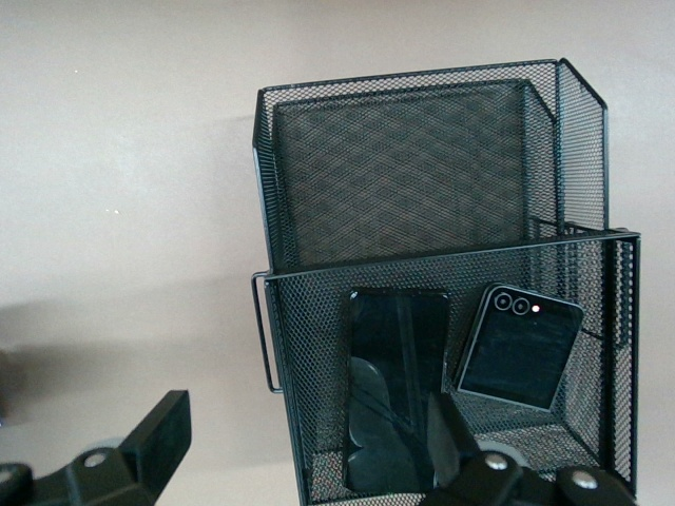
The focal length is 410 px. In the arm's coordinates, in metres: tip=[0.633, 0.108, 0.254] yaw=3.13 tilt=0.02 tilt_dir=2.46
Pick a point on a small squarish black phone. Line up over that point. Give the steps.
Small squarish black phone: pixel (523, 331)
Spot straight below the gripper: (320, 312)
Offset right in the picture ≈ 0.141 m
Offset up in the picture ≈ -0.011 m
Picture right, in the arm's axes = (cos(yaw), sin(yaw)) = (cos(3.13), sin(3.13)) = (-1.000, 0.012)
Picture up, in the arm's axes = (-sin(yaw), cos(yaw)) = (-0.012, -1.000)
Move = offset right * picture right + offset up * picture up = 0.141 * (-1.000, 0.012) + (-0.011) * (-0.012, -1.000) = (-0.141, 0.013) m
Target = tip + move = (0.633, 0.108) + (-0.141, 0.013) = (0.492, 0.121) m
Length of the move = sqrt((-0.141)^2 + 0.013^2) = 0.142 m
Lined up to begin with (within 0.02 m)? 0.142 >= 0.02, so no
